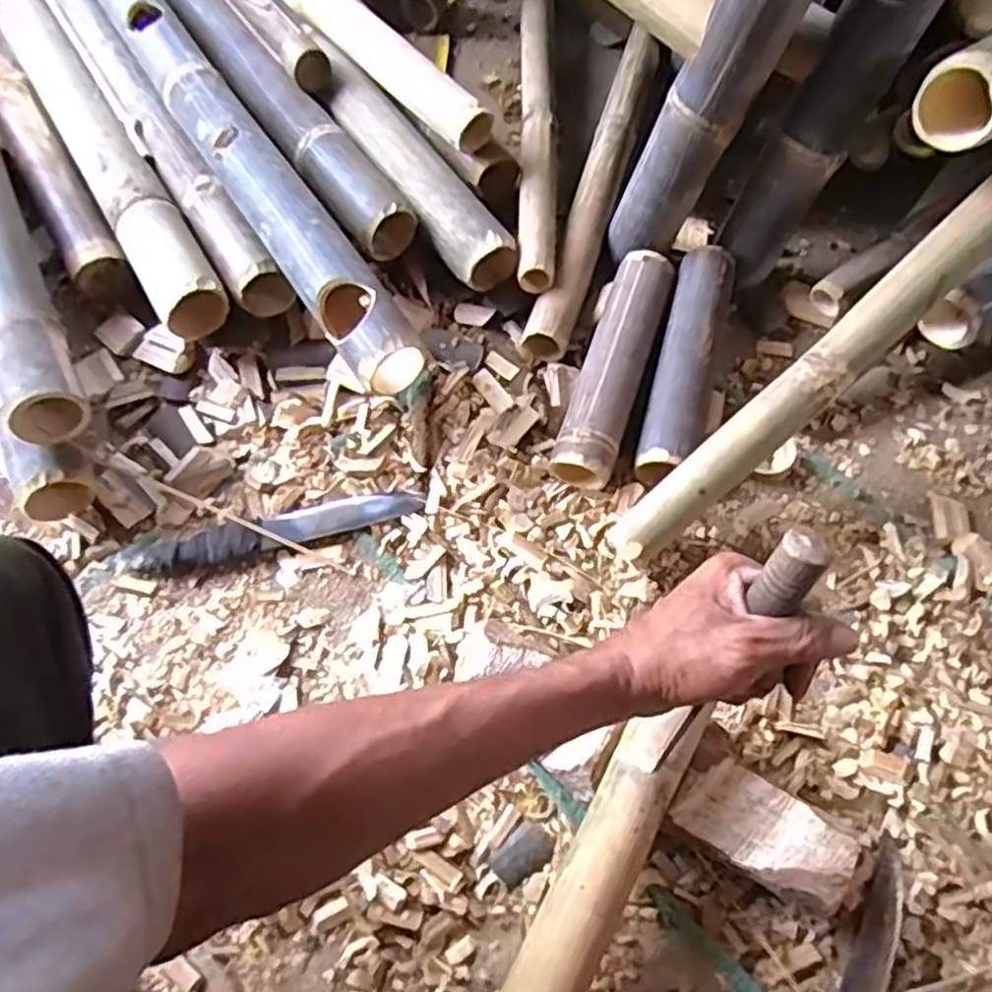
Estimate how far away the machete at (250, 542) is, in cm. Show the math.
Edge pixels: (111, 566), (425, 504)
Physical span ≈ 29.9 cm
Span in pixels = √((425 - 111)² + (566 - 504)²) = 320 px
Focal length ≈ 740 px
Depth = focal length × physical span / span in pixels = 740 × 29.9 / 320 = 69.1 cm
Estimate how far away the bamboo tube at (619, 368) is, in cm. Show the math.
Edge pixels: (649, 251), (575, 486)
Physical span ≈ 25.0 cm
Span in pixels = √((649 - 575)² + (486 - 251)²) = 246 px
Depth = focal length × physical span / span in pixels = 740 × 25.0 / 246 = 75.2 cm
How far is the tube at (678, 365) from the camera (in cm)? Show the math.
Edge pixels: (709, 245), (654, 483)
Physical span ≈ 25.0 cm
Span in pixels = √((709 - 654)² + (483 - 245)²) = 244 px
Depth = focal length × physical span / span in pixels = 740 × 25.0 / 244 = 75.8 cm
